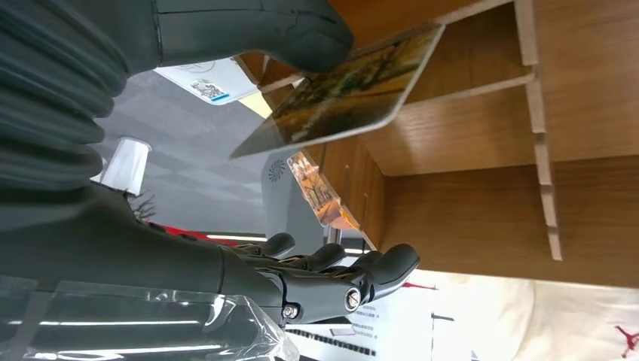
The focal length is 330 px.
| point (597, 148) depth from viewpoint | 15.0 centimetres |
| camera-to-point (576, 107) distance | 13.9 centimetres |
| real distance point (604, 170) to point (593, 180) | 0.6 centimetres |
